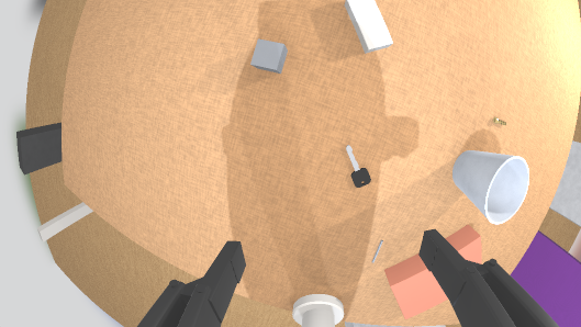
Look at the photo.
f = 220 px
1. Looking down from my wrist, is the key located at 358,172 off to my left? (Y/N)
N
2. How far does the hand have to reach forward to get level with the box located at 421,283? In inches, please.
4.3 in
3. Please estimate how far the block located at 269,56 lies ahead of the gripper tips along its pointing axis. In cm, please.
12.7 cm
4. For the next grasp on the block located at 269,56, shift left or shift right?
left
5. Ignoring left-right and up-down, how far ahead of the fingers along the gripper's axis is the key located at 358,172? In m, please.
0.149 m
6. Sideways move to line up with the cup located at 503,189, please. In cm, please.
right: 24.2 cm
